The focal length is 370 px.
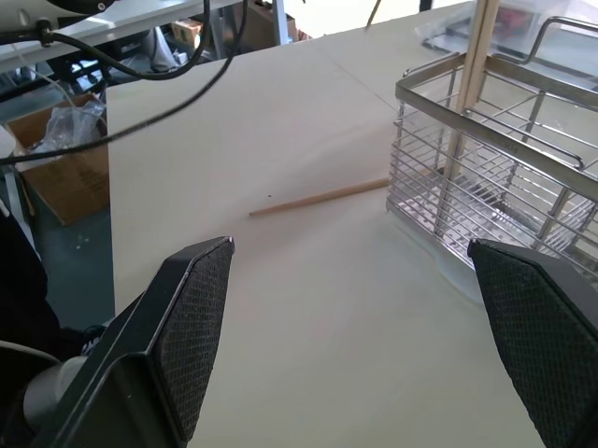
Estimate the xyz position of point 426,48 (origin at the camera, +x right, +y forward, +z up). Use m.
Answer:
(0.239, 0.662, 0.320)

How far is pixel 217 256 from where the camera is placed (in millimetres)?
87

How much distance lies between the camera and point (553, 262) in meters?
0.074

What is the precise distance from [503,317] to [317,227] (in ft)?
0.945

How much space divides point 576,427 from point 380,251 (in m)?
0.282

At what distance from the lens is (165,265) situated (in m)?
0.075

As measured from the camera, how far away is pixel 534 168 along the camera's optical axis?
0.207 m

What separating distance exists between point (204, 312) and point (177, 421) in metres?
0.021

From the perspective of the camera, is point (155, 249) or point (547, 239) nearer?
point (547, 239)

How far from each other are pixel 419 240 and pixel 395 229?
0.083 ft

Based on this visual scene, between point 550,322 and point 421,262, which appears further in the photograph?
point 421,262

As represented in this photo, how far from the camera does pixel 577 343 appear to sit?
0.061 metres

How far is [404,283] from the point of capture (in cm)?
31.4

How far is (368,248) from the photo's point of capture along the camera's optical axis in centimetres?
34.5

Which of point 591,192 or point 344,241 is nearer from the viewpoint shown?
point 591,192

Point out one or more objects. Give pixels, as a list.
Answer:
- cardboard box (61, 172)

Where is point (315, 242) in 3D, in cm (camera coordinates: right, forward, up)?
(2.0, 35.7, -1.8)

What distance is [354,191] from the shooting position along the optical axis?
401 mm
